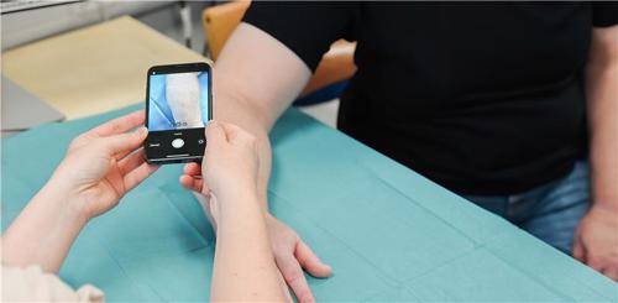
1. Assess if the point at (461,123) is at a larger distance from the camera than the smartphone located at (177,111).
yes
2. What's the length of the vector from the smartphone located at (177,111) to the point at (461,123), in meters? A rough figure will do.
approximately 0.50 m
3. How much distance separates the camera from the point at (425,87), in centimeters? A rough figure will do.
approximately 162 cm
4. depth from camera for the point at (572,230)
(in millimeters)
approximately 1750 mm
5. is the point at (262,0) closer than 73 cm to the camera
no
